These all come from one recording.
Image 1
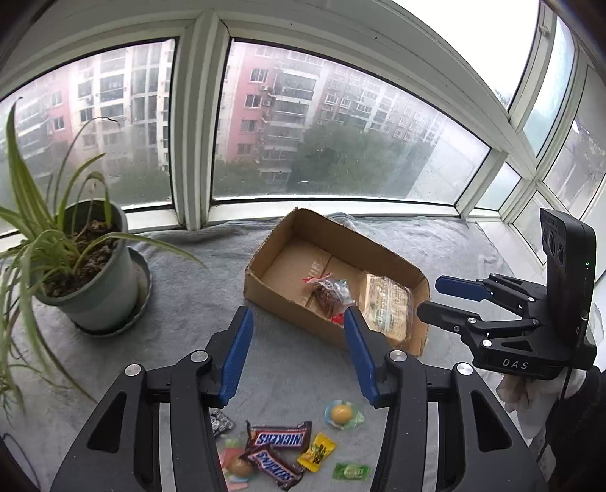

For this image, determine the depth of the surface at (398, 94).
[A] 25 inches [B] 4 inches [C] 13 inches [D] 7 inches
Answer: C
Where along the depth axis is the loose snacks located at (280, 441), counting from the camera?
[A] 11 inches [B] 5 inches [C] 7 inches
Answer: C
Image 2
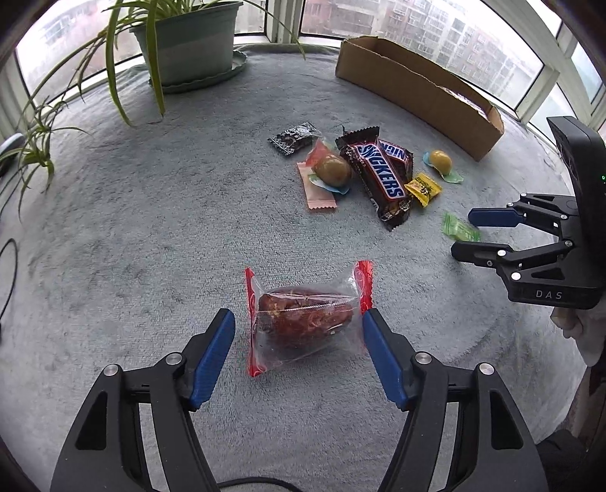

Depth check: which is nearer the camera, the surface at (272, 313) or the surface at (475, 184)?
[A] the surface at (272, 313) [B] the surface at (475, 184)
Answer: A
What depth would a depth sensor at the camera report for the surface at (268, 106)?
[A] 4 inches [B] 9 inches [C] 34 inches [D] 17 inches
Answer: B
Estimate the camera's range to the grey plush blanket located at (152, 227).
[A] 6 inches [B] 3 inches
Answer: A
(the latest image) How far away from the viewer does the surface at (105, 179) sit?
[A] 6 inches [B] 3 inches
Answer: A
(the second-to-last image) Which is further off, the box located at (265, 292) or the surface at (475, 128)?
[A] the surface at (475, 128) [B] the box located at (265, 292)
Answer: A
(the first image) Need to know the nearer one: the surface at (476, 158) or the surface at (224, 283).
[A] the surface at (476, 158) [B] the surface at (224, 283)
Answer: B
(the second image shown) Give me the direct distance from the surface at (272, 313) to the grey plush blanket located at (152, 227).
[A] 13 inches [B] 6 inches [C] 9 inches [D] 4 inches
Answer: D
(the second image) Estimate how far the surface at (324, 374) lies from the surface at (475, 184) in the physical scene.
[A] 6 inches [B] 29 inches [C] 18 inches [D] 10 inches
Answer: D
